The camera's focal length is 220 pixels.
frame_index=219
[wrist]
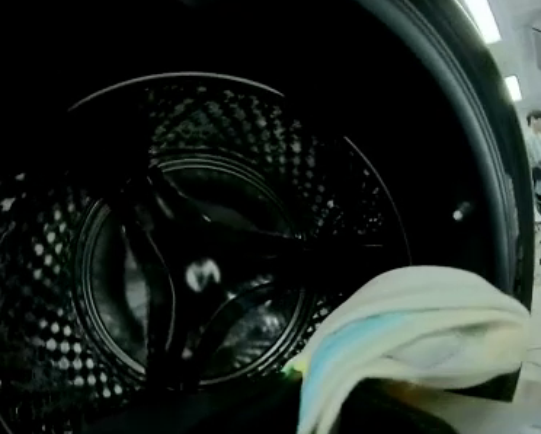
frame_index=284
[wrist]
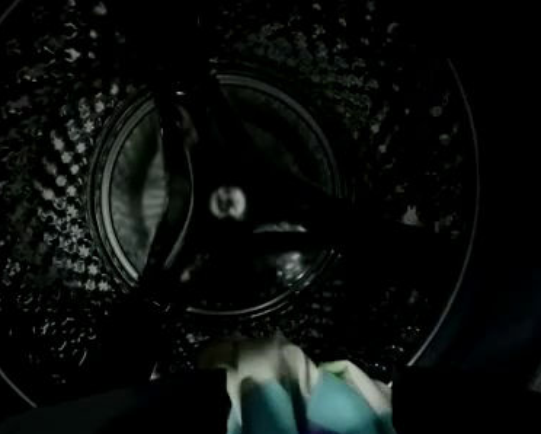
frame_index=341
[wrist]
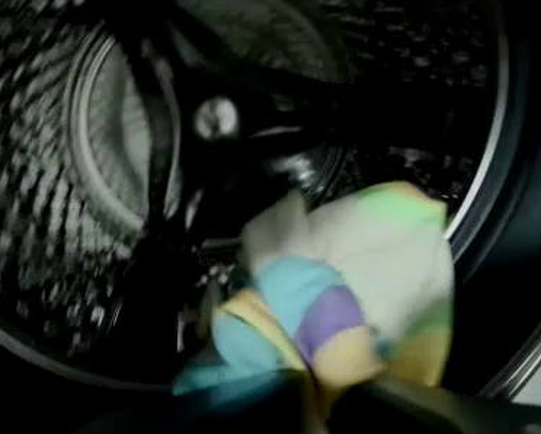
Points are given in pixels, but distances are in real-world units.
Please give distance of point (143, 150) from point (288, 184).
28.3 centimetres.

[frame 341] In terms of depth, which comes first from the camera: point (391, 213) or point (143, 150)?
Point (391, 213).

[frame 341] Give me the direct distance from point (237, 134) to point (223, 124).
3.4 centimetres.

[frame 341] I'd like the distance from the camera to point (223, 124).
42.9 centimetres.

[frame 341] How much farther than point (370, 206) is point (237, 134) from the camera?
28.7 centimetres.

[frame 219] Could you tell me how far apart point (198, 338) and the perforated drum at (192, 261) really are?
17.1 centimetres.

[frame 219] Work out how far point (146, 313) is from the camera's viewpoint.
39.5 centimetres.

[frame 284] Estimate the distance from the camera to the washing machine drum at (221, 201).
47.0 centimetres.

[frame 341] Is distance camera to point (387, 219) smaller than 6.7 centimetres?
No.

